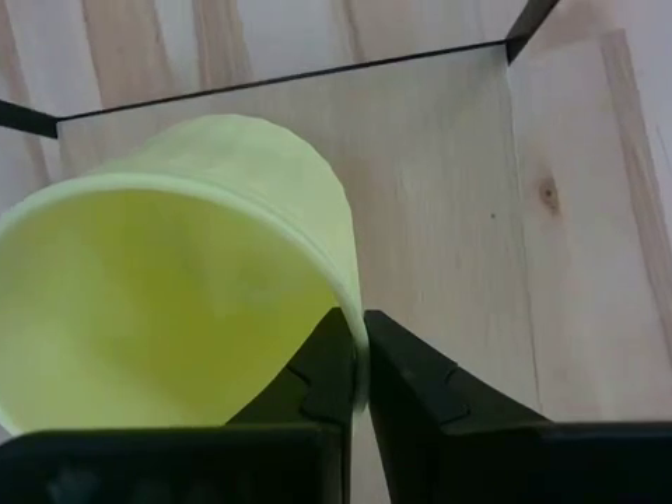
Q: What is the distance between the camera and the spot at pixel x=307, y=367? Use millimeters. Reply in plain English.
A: The estimated depth of the spot at pixel x=307, y=367 from the camera is 74 mm.
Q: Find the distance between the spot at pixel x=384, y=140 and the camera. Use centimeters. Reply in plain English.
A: From where the picture was taken, the spot at pixel x=384, y=140 is about 18.7 cm away.
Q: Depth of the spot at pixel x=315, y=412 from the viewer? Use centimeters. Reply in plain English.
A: From where the picture was taken, the spot at pixel x=315, y=412 is about 6.1 cm away.
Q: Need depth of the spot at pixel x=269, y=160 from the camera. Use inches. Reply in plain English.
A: From the lens, the spot at pixel x=269, y=160 is about 4.4 in away.
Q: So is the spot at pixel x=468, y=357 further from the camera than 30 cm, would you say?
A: no
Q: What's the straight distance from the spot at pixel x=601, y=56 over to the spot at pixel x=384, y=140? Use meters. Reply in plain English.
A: The spot at pixel x=601, y=56 and the spot at pixel x=384, y=140 are 0.119 m apart.
